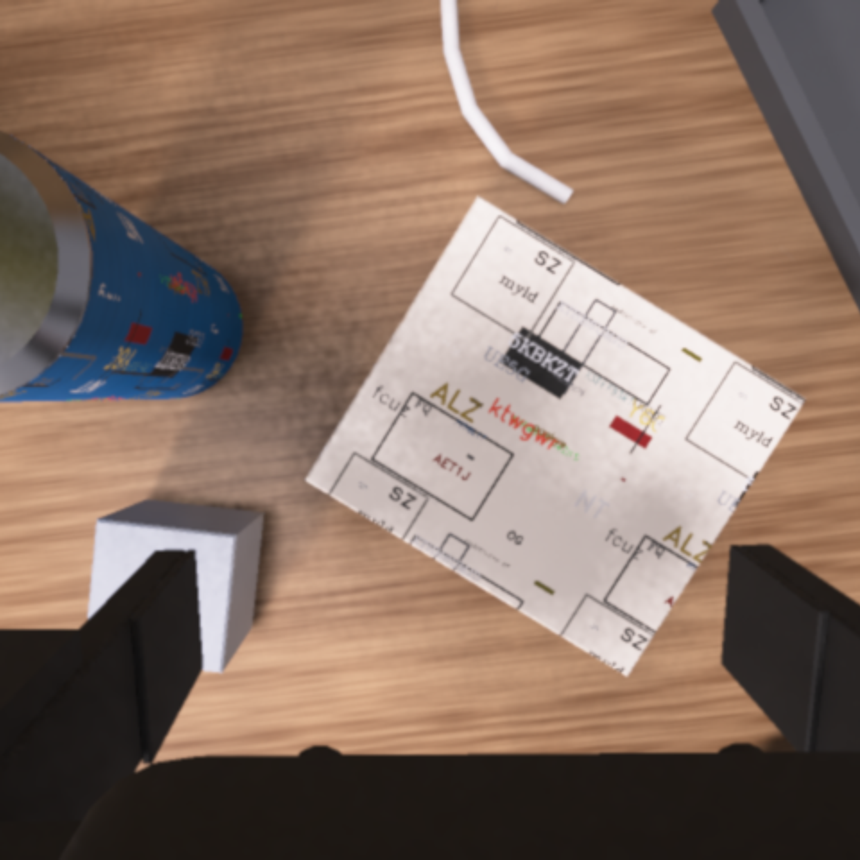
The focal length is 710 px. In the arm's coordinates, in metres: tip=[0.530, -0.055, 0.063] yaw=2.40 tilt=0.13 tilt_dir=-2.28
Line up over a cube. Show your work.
Cube: pixel (219, 563)
Where the gripper would land: (435, 508)
Offset right in the picture ≈ -0.069 m
Offset up in the picture ≈ -0.015 m
Picture right, in the arm's axes = (cos(yaw), sin(yaw)) = (cos(2.40), sin(2.40)) = (-0.737, 0.675)
Picture up, in the arm's axes = (-sin(yaw), cos(yaw)) = (-0.675, -0.737)
Move = offset right × picture right + offset up × picture up = -0.069 × (-0.737, 0.675) + (-0.015) × (-0.675, -0.737) = (0.061, -0.036) m
Target = tip + move = (0.530, -0.055) + (0.061, -0.036) = (0.591, -0.091) m
Distance to move = √(0.061² + (-0.036)²) = 0.071 m
Already lined up (within 0.02 m)? 0.071 ≥ 0.02, so no
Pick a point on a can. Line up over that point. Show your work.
Can: pixel (13, 278)
Where the gripper would land: (435, 508)
Offset right in the picture ≈ -0.082 m
Offset up in the picture ≈ 0.059 m
Picture right, in the arm's axes = (cos(yaw), sin(yaw)) = (cos(2.40), sin(2.40)) = (-0.737, 0.675)
Picture up, in the arm's axes = (-sin(yaw), cos(yaw)) = (-0.675, -0.737)
Move = offset right × picture right + offset up × picture up = -0.082 × (-0.737, 0.675) + 0.059 × (-0.675, -0.737) = (0.021, -0.099) m
Target = tip + move = (0.530, -0.055) + (0.021, -0.099) = (0.551, -0.154) m
Distance to move = √(0.021² + (-0.099)²) = 0.101 m
Already lined up (within 0.02 m)? 0.101 ≥ 0.02, so no
